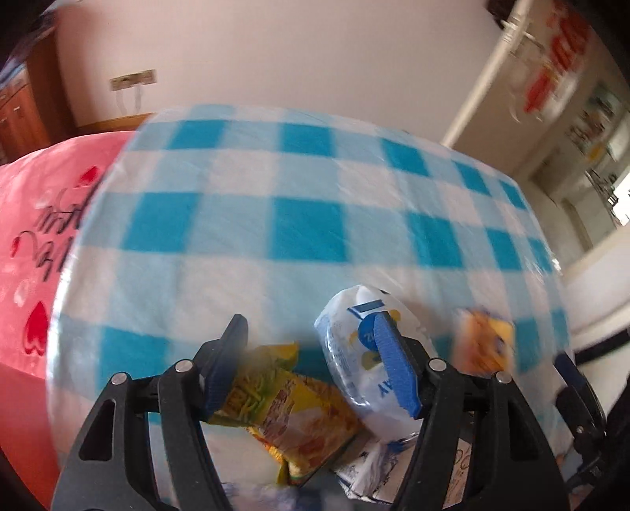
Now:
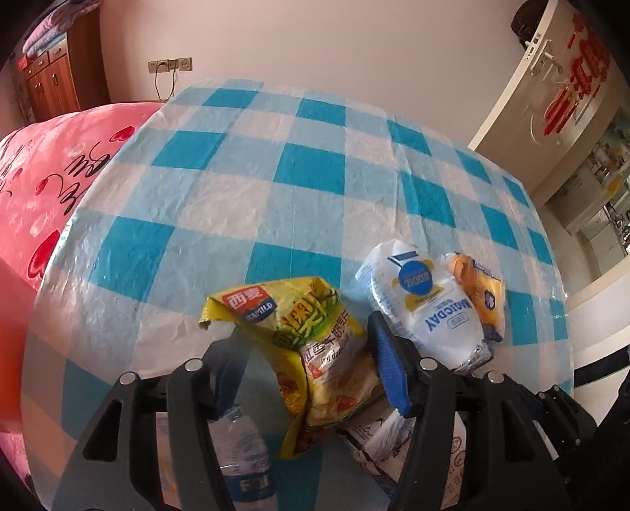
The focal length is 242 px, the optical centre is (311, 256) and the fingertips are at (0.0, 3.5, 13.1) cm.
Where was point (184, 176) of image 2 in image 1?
[162, 265]
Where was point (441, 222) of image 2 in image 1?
[451, 268]
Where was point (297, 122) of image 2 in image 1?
[281, 161]
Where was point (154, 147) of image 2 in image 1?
[120, 221]
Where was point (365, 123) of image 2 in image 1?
[356, 148]
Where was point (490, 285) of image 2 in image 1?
[500, 330]
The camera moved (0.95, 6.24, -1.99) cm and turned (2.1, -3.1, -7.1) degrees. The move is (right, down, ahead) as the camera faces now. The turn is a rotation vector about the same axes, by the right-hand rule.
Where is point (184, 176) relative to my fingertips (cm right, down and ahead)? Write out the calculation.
Same point in image 1: (162, 265)
Lens distortion: too large to triangulate
Depth ≈ 16.5 cm
Right of the camera ≈ -10.0 cm
Down from the camera ≈ -6.3 cm
Offset = (right, down, depth) - fingertips = (-10.0, -6.3, 16.5) - (0.0, 3.5, 13.1) = (-10.0, -9.8, 3.4) cm
Between the fingers? no
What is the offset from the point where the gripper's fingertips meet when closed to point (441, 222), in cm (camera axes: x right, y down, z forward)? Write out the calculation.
Same point in image 1: (451, 268)
Lens distortion: too large to triangulate
Depth ≈ 19.5 cm
Right of the camera ≈ 11.7 cm
Down from the camera ≈ -3.1 cm
Offset = (right, down, depth) - fingertips = (11.7, -3.1, 19.5) - (0.0, 3.5, 13.1) = (11.7, -6.6, 6.4) cm
Between the fingers? no
